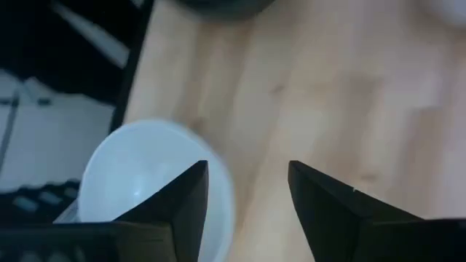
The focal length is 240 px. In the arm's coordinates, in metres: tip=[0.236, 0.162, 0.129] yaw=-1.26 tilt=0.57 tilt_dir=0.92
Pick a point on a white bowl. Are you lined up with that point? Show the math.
White bowl: at (145, 181)
Going straight down, the gripper lands at: (289, 161)
Error right in the picture ≈ -0.164 m
Error up in the picture ≈ -0.026 m
Picture right, in the arm's axes = (cos(yaw), sin(yaw)) = (cos(-1.26), sin(-1.26)) = (0.306, -0.952)
Picture up, in the arm's axes = (-sin(yaw), cos(yaw)) = (0.952, 0.306)
Move = error right × picture right + error up × picture up = -0.164 × (0.306, -0.952) + (-0.026) × (0.952, 0.306) = (-0.075, 0.148) m
Target = tip + move = (0.236, 0.162) + (-0.075, 0.148) = (0.161, 0.310) m
Distance to move = √((-0.075)² + 0.148²) = 0.166 m
Lined up (within 0.02 m)? 0.166 ≥ 0.02, so no
